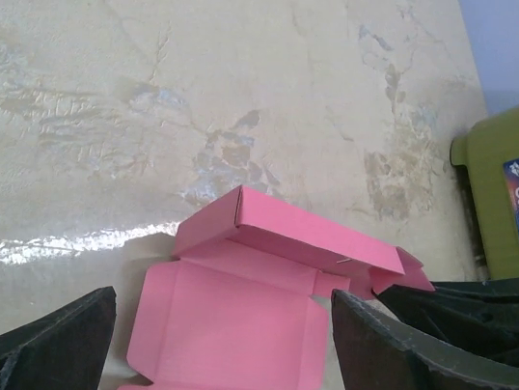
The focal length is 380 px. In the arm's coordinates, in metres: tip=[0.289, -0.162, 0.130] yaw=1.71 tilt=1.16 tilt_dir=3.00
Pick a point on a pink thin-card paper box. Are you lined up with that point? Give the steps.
Pink thin-card paper box: pixel (229, 337)
Spot straight below the gripper: (138, 307)
Offset right in the picture ≈ 0.064 m
Offset up in the picture ≈ -0.018 m
Picture right, in the arm's axes = (cos(yaw), sin(yaw)) = (cos(1.71), sin(1.71)) = (-0.139, 0.990)
Picture up, in the arm's axes = (-sin(yaw), cos(yaw)) = (-0.990, -0.139)
Move = offset right * picture right + offset up * picture up = 0.064 * (-0.139, 0.990) + (-0.018) * (-0.990, -0.139) = (0.009, 0.066) m
Target = tip + move = (0.289, -0.162) + (0.009, 0.066) = (0.298, -0.096) m
Length of the move = sqrt(0.009^2 + 0.066^2) = 0.067 m
Lined up (within 0.02 m)? 0.067 >= 0.02, so no
